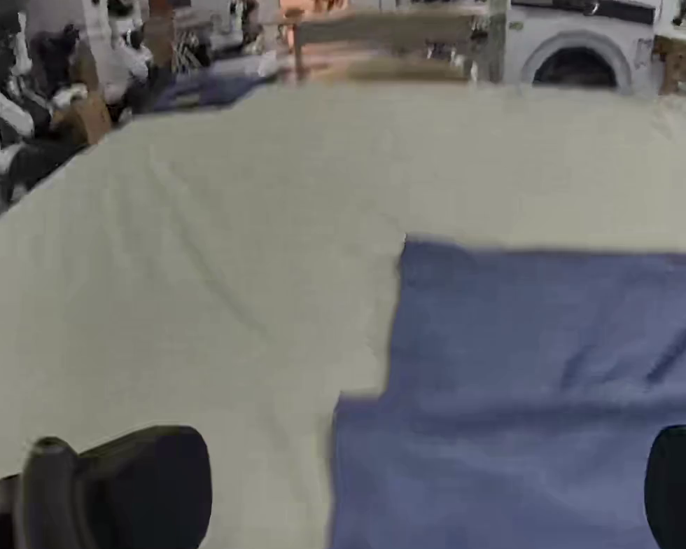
Q1. Please tell me the depth of the spot at (152, 181) as seen from the camera. Use inches.
A1. About 23.2 inches.

Q2. Find the depth of the spot at (554, 293). Use inches.
A2. About 12.0 inches.

Q3. How far is the spot at (569, 341) from me, looking through this camera, in inches?
A3. About 10.6 inches.

Q4. Not the pixel distance, the real one: how far is the spot at (248, 60) from the spot at (307, 114), in inches?
A4. About 127.4 inches.

Q5. What's the spatial distance between the spot at (569, 341) and the spot at (217, 169), in inches?
A5. About 21.1 inches.

Q6. How much more distant from the viewpoint is the spot at (248, 60) than the spot at (642, 78), in inches?
A6. About 91.8 inches.

Q7. Camera distance of the spot at (217, 169), in inches?
A7. About 23.3 inches.

Q8. How far away from the viewer does the spot at (307, 114) sit, in inches?
A8. About 30.7 inches.

